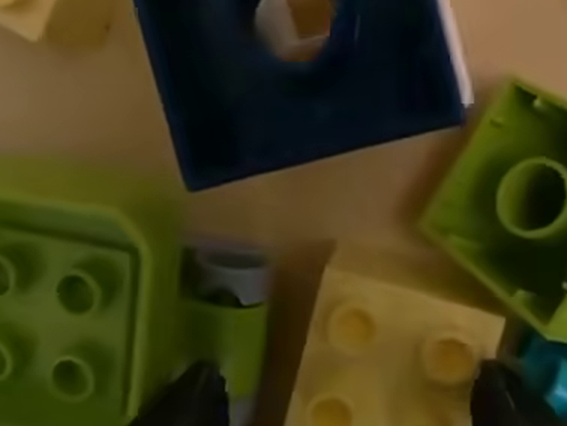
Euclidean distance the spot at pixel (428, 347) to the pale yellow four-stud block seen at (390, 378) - 1 cm
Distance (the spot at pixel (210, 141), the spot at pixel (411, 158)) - 5 cm
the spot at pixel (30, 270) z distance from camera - 11 cm
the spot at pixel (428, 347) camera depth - 10 cm
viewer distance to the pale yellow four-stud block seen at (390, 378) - 10 cm
